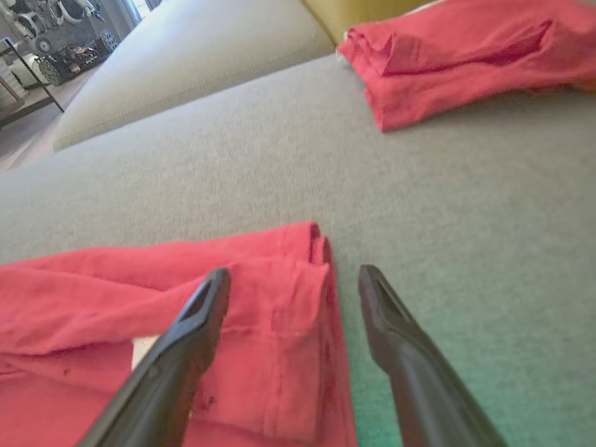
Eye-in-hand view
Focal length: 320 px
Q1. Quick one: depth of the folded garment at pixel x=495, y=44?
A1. That's 18.5 cm.

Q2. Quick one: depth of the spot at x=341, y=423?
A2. That's 10.1 cm.

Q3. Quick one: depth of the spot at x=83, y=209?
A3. That's 23.9 cm.

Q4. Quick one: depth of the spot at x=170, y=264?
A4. That's 15.8 cm.

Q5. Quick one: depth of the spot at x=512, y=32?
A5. That's 18.8 cm.

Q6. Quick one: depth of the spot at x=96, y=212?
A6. That's 23.2 cm.

